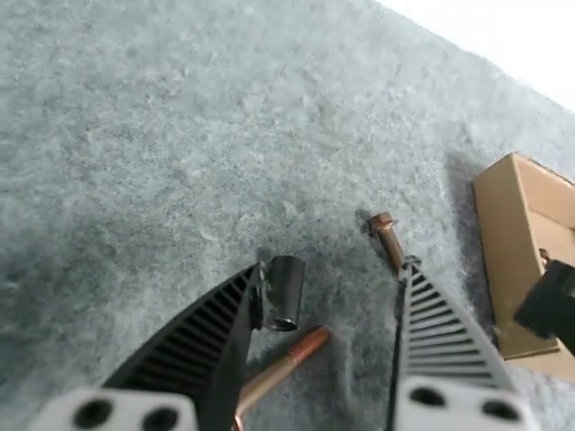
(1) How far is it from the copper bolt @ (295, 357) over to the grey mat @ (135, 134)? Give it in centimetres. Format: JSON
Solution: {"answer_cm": 14}
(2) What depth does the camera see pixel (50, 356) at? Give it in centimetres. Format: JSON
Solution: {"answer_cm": 15}
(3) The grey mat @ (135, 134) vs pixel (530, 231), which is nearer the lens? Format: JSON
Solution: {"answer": "grey mat @ (135, 134)"}
